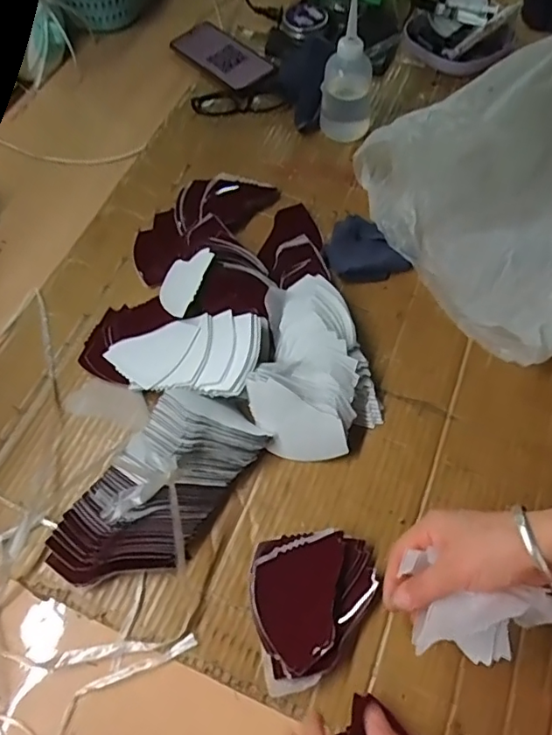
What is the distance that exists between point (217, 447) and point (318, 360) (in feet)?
0.405

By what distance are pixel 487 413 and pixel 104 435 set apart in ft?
1.239

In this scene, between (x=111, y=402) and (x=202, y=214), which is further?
(x=202, y=214)

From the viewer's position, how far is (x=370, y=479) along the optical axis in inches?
19.93

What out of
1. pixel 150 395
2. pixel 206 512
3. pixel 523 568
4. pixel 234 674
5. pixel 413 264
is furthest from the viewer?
pixel 413 264

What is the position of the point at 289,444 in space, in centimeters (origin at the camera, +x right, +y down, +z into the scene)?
(1.3, 7.2, 50.6)

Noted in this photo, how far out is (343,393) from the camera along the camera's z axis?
0.504 m

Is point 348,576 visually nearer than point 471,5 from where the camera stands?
Yes

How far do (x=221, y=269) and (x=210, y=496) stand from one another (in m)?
0.222

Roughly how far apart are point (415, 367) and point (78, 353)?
0.356 meters

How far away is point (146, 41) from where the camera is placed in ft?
2.891

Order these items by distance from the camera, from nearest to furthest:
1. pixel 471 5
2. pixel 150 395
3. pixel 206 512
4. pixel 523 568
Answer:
pixel 523 568
pixel 206 512
pixel 150 395
pixel 471 5

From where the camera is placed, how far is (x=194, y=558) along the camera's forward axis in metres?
0.478

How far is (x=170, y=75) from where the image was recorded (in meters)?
0.930

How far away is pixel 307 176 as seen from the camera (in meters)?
0.688

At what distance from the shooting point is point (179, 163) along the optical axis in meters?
0.706

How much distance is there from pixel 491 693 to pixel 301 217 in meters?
0.498

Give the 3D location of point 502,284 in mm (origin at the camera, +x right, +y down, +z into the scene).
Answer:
(246, -90, 581)

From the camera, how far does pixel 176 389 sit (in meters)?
0.507

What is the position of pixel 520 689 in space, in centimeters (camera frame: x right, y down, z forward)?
(19.0, 24.9, 42.0)

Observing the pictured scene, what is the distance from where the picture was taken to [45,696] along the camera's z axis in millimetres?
437
